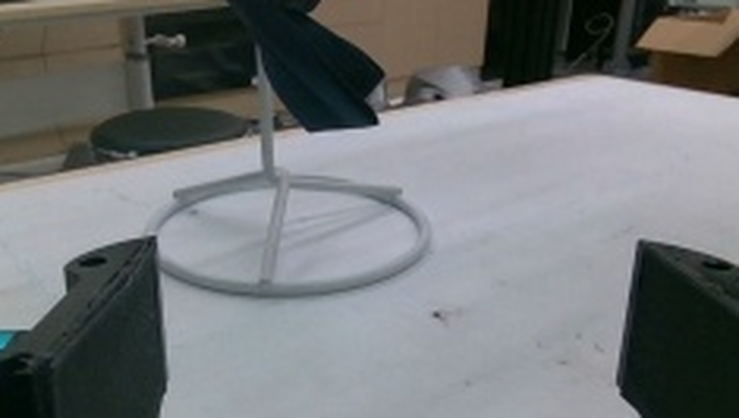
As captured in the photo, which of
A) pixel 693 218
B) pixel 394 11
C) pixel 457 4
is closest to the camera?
pixel 693 218

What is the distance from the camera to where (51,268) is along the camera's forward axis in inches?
11.41

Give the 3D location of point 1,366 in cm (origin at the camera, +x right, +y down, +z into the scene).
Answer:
(-3.5, 1.5, 6.2)

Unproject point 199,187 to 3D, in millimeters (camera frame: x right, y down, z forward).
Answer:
(-92, -12, 367)

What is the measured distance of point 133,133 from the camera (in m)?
1.283

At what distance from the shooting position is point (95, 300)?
75mm

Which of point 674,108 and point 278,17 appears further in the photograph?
point 674,108

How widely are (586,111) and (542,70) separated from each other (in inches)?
67.70

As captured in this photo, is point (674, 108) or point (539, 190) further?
point (674, 108)

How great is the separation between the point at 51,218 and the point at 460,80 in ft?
7.956

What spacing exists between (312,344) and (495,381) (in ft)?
0.213

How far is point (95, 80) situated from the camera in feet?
6.184

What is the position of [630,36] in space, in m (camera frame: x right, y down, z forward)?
(1.349, -0.893, 3.696)

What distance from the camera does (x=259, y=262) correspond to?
30.4 cm

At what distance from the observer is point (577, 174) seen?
0.430m

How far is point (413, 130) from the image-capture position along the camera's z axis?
514mm

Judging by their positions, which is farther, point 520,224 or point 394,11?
point 394,11

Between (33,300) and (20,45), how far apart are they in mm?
2223

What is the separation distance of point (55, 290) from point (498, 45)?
3708 mm

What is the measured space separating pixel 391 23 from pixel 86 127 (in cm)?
169.8

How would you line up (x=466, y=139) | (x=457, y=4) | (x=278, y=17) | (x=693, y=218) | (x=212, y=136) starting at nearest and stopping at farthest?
(x=278, y=17)
(x=693, y=218)
(x=466, y=139)
(x=212, y=136)
(x=457, y=4)

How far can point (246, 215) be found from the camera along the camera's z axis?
354mm

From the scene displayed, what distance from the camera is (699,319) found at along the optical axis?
0.088m
